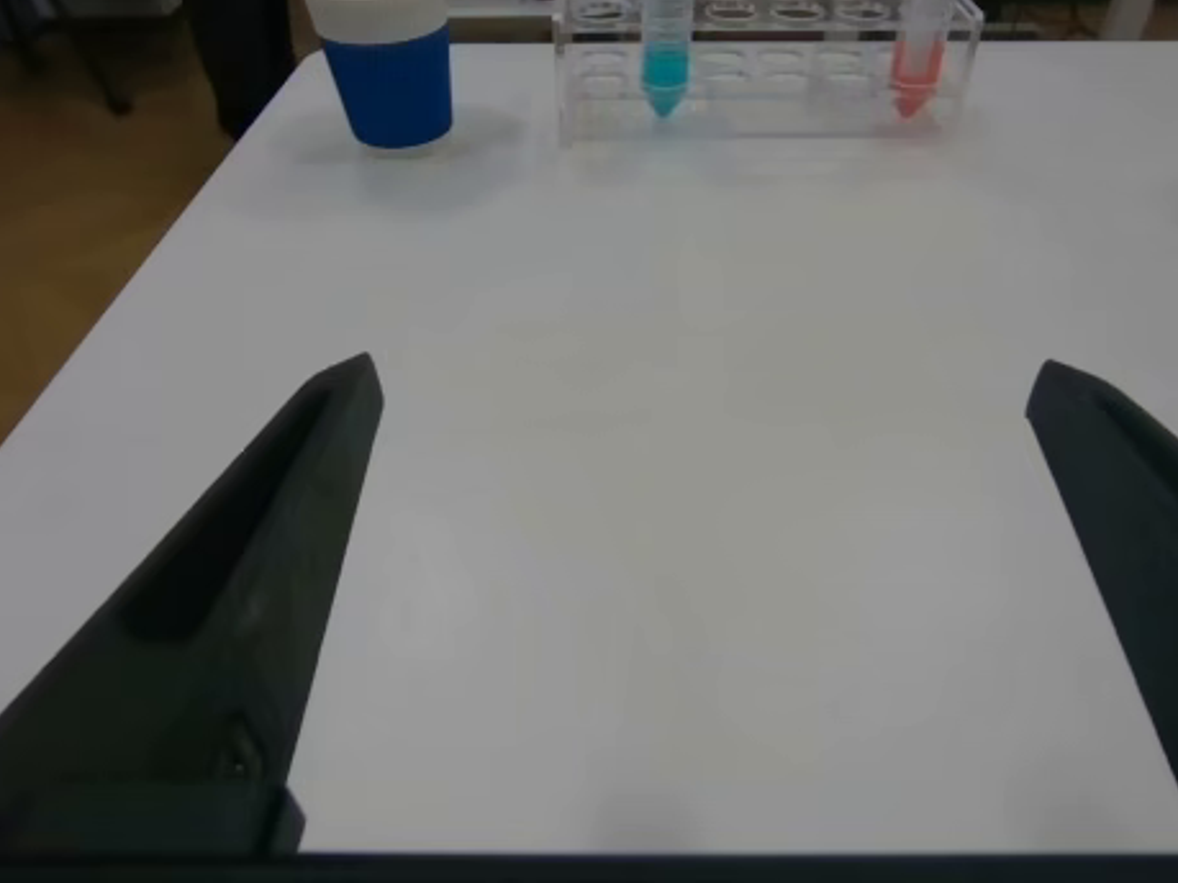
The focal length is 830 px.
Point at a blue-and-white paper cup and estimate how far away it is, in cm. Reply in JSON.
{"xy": [383, 75], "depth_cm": 44.1}
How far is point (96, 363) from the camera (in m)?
0.348
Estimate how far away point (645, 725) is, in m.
0.235
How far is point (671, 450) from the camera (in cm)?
31.1
